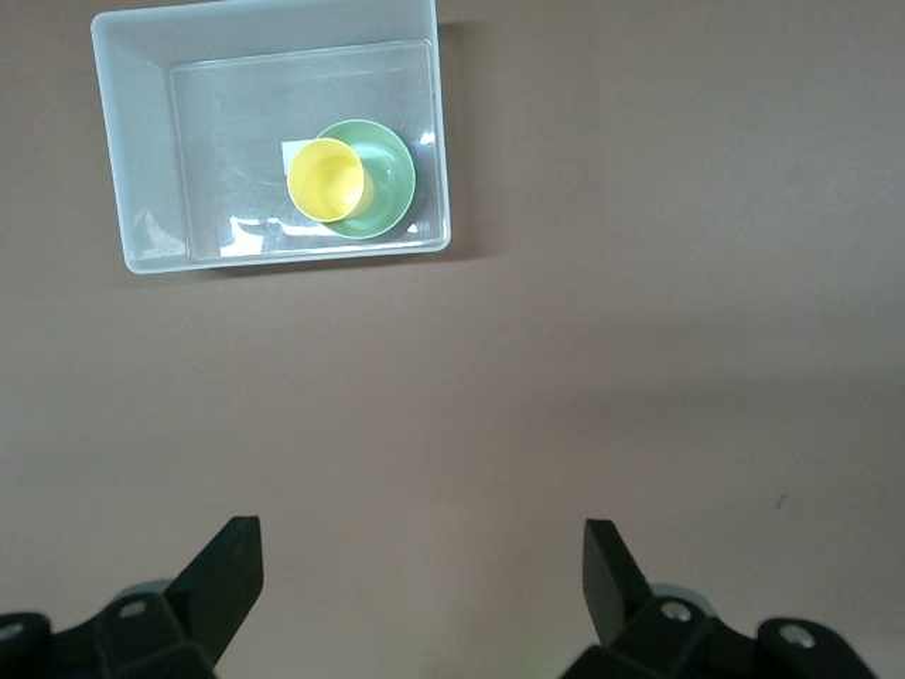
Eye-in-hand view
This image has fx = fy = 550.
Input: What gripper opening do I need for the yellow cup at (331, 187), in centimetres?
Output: 7.6 centimetres
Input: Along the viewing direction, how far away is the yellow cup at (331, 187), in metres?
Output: 0.547 metres
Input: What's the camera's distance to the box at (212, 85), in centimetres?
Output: 60.0 centimetres
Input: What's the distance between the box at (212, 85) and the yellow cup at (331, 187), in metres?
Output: 0.201 metres
